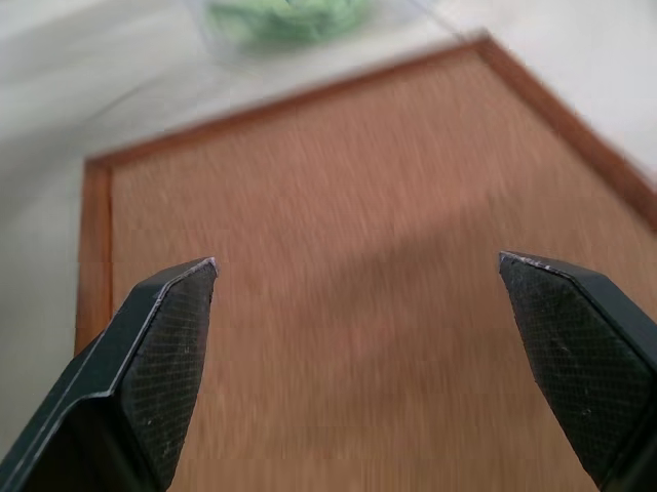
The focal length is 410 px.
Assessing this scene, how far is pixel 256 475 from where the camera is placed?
0.15 m

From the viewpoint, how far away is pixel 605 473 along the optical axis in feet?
0.22

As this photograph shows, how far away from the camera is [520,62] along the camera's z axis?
281mm

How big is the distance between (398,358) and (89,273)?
0.538 feet

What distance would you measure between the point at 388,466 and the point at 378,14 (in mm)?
323

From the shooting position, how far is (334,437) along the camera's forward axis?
156 millimetres

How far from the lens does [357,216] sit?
216 millimetres

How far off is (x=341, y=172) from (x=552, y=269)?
0.549 feet

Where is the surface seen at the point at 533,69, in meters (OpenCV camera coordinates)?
(0.144, -0.120, 0.273)

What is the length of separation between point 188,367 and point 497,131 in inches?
8.81

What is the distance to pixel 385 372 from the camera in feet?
0.55

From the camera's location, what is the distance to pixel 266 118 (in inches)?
10.63

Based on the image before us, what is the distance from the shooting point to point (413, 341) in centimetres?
17.3

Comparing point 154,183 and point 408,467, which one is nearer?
point 408,467

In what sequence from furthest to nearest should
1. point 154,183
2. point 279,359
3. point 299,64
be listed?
point 299,64
point 154,183
point 279,359

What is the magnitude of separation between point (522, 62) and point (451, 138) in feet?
0.32

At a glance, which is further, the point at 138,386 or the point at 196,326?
the point at 196,326

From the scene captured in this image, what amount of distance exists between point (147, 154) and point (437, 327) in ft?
0.68

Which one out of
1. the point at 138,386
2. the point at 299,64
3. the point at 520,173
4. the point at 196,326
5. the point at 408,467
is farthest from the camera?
the point at 299,64

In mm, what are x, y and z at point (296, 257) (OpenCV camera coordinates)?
(-13, 7, 205)

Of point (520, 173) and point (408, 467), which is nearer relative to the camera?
point (408, 467)

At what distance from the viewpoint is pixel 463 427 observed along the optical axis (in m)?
0.15

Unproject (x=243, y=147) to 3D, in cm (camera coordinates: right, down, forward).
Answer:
(-5.0, -6.2, 25.7)
